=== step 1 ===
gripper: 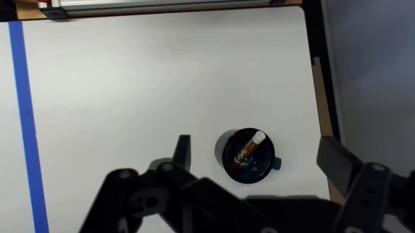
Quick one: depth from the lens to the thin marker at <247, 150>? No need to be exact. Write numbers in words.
forty-seven centimetres
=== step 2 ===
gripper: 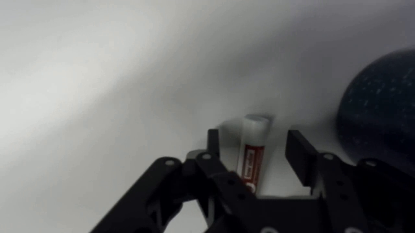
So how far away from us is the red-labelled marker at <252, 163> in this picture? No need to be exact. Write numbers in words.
seventeen centimetres
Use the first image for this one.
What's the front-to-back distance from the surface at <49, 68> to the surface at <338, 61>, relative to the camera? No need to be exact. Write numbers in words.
eighty-seven centimetres
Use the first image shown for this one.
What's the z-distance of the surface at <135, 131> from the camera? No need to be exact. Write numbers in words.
fifty centimetres
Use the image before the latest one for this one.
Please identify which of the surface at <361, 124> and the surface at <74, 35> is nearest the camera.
the surface at <74, 35>
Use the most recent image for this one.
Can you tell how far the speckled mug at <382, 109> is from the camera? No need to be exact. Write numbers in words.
thirteen centimetres
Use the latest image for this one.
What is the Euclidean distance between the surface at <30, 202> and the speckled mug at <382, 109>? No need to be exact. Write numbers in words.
twenty-five centimetres
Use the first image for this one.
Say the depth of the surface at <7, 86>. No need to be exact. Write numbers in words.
forty-six centimetres
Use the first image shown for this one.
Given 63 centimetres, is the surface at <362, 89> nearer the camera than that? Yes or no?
no
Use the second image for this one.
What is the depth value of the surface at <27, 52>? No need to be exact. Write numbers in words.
sixteen centimetres
